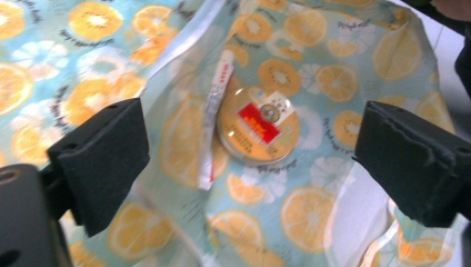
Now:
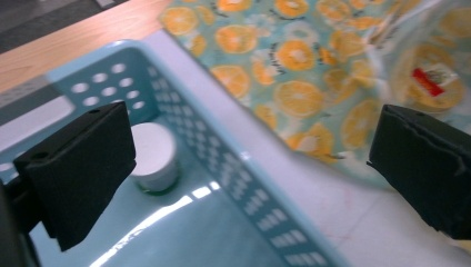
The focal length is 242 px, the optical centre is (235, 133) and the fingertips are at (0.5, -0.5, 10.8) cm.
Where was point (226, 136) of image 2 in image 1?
out of view
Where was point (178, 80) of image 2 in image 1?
out of view
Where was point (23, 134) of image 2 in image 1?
out of view
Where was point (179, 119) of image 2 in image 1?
out of view
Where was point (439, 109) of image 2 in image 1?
[274, 159]
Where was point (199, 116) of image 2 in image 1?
out of view
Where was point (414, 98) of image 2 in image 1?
[243, 151]
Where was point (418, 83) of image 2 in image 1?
[248, 127]
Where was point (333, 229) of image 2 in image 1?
out of view
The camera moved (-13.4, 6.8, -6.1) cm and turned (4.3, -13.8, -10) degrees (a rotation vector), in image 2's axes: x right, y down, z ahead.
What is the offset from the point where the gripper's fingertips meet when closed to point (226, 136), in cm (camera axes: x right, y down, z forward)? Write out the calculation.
Same point in image 1: out of view, so can't triangulate
Depth ≈ 14.6 cm
Right of the camera = (x − centre x) × depth / focal length = (226 − 235) × 14.6 / 242 = -0.5 cm
Down from the camera = (y − centre y) × depth / focal length = (136 − 133) × 14.6 / 242 = 0.2 cm
Offset = (right, down, depth) − fingertips = (-0.5, 0.2, 14.6) − (0.5, -0.5, 10.8) = (-1.0, 0.7, 3.8) cm
Would the fingertips close on that exact spot? no
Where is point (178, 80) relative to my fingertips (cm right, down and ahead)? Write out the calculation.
Same point in image 1: out of view, so can't triangulate
Depth ≈ 16.2 cm
Right of the camera = (x − centre x) × depth / focal length = (178 − 235) × 16.2 / 242 = -3.8 cm
Down from the camera = (y − centre y) × depth / focal length = (80 − 133) × 16.2 / 242 = -3.5 cm
Offset = (right, down, depth) − fingertips = (-3.8, -3.5, 16.2) − (0.5, -0.5, 10.8) = (-4.3, -3.0, 5.4) cm
Would the fingertips close on that exact spot? no
